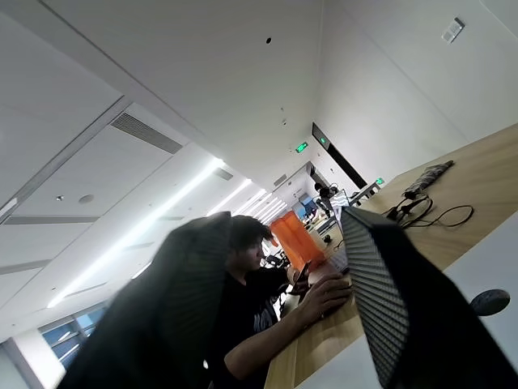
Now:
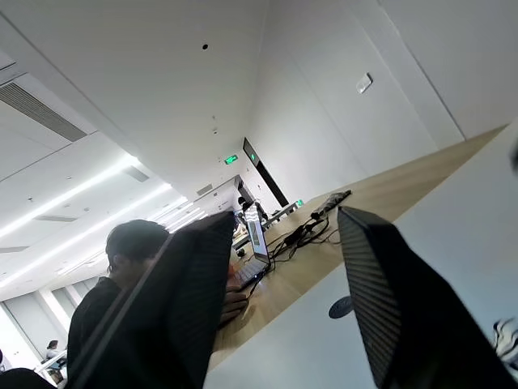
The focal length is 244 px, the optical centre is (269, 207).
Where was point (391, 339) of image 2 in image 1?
on the gripper
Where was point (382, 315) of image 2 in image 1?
on the gripper
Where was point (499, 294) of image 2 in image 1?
out of view
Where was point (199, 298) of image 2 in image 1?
on the gripper
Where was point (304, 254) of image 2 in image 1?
hidden
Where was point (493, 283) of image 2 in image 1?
out of view
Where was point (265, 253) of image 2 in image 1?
hidden
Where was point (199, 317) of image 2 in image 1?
on the gripper
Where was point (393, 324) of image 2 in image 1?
on the gripper
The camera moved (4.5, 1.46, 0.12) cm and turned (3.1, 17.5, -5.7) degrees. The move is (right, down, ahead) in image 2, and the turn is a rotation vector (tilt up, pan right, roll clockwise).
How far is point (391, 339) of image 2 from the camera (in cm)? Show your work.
Match in image 1: it moves with the camera, so can't triangulate
Depth by eye: about 6.0 cm
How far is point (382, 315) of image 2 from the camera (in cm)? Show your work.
Match in image 1: it moves with the camera, so can't triangulate
Depth by eye: about 6.3 cm
